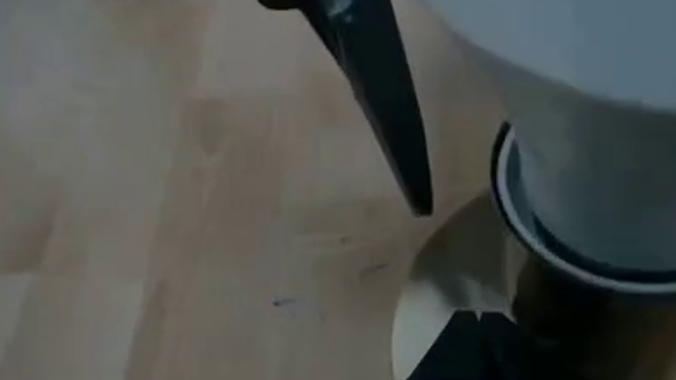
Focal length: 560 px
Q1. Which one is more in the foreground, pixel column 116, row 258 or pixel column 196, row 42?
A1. pixel column 116, row 258

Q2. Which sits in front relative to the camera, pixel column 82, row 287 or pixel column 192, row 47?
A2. pixel column 82, row 287

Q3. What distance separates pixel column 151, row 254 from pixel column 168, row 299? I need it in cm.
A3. 2.0 centimeters

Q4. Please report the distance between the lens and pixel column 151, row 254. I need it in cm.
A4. 20.1 centimeters

